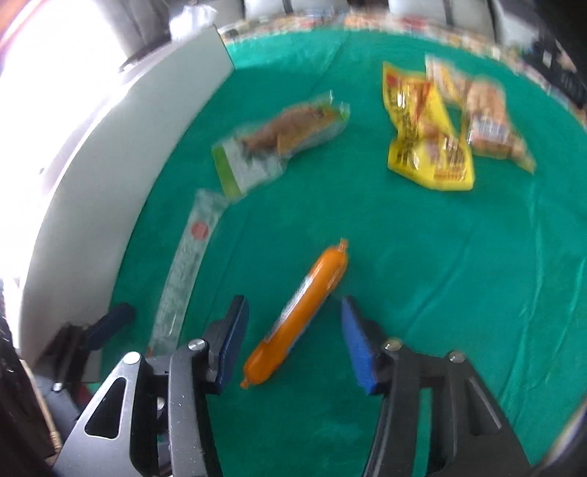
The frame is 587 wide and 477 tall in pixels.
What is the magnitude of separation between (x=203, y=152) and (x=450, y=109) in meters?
0.267

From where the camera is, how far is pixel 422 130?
0.466 ft

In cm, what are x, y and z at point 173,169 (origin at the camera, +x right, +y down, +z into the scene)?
(-13.1, -8.3, 21.7)

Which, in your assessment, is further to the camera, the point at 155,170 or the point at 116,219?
the point at 155,170

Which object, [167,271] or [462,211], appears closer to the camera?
[462,211]

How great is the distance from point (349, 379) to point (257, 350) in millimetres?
55

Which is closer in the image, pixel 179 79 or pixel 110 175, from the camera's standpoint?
pixel 110 175

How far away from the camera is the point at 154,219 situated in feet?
0.639

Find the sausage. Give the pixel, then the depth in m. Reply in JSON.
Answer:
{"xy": [297, 312], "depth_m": 0.115}

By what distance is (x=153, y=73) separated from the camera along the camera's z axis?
165 mm

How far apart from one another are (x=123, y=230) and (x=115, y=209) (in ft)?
0.082

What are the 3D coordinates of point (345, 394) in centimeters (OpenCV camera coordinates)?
(3.1, 8.6, 10.7)

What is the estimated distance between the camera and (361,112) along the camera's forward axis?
0.610ft

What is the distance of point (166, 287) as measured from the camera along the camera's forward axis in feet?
0.527

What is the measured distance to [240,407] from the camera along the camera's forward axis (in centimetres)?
11.5

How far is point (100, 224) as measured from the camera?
15.6 cm

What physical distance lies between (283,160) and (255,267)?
0.089 meters

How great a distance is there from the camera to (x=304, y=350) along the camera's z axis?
0.402ft
